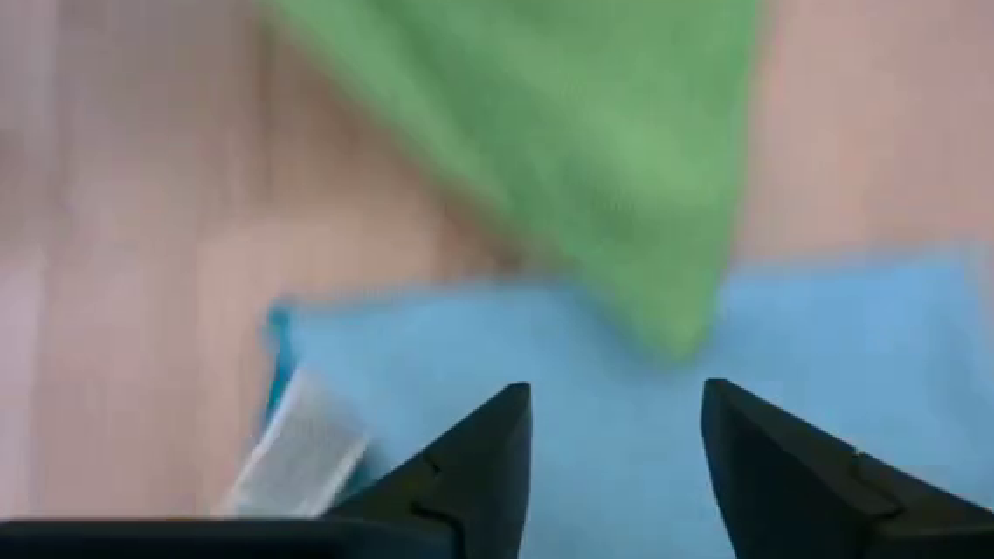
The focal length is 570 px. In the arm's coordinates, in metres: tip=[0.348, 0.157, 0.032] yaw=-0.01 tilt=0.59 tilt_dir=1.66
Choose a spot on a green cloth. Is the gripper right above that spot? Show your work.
Green cloth: at (561, 95)
Spot straight below the gripper: (611, 411)
Error right in the image ~ -0.013 m
Error up in the image ~ 0.090 m
Image right, in the arm's axes = (cos(yaw), sin(yaw)) = (cos(-0.01), sin(-0.01)) = (1.000, -0.010)
Image up, in the arm's axes = (-sin(yaw), cos(yaw)) = (0.010, 1.000)
Move = error right * image right + error up * image up = -0.013 * (1.000, -0.010) + 0.090 * (0.010, 1.000) = (-0.012, 0.090) m
Target = tip + move = (0.348, 0.157) + (-0.012, 0.090) = (0.336, 0.247) m
Length of the move = sqrt((-0.012)**2 + 0.090**2) = 0.091 m
Lined up (within 0.02 m)? 0.091 >= 0.02, so no
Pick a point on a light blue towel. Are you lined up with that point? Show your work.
Light blue towel: at (863, 339)
Spot straight below the gripper: (611, 411)
Error right in the image ~ 0.067 m
Error up in the image ~ 0.019 m
Image right, in the arm's axes = (cos(yaw), sin(yaw)) = (cos(-0.01), sin(-0.01)) = (1.000, -0.010)
Image up, in the arm's axes = (-sin(yaw), cos(yaw)) = (0.010, 1.000)
Move = error right * image right + error up * image up = 0.067 * (1.000, -0.010) + 0.019 * (0.010, 1.000) = (0.067, 0.018) m
Target = tip + move = (0.348, 0.157) + (0.067, 0.018) = (0.415, 0.175) m
Length of the move = sqrt(0.067**2 + 0.018**2) = 0.069 m
Lined up (within 0.02 m)? 0.069 >= 0.02, so no
